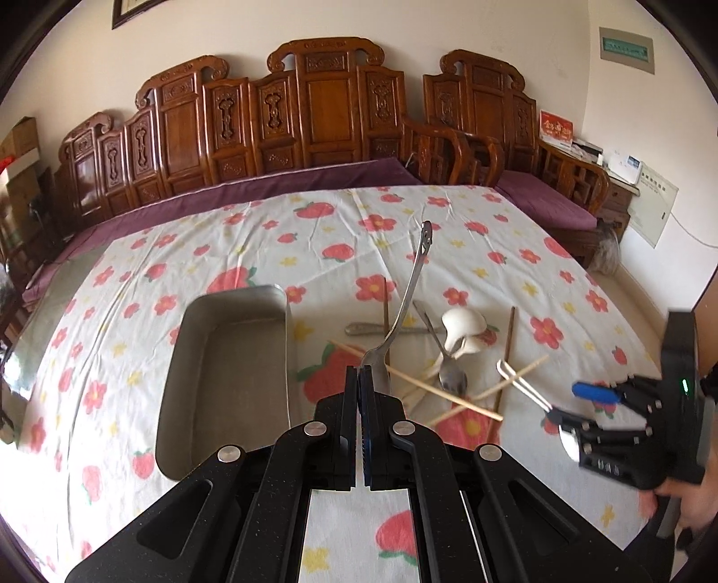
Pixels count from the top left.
farther item, the point at 380,311 vs the point at 413,153: point at 413,153
far object the point at 263,172 vs the point at 366,236: point at 263,172
depth to the point at 279,166 (inches): 43
the point at 220,265 range from camera (inches): 16
the point at 459,350 camera distance (inches): 11
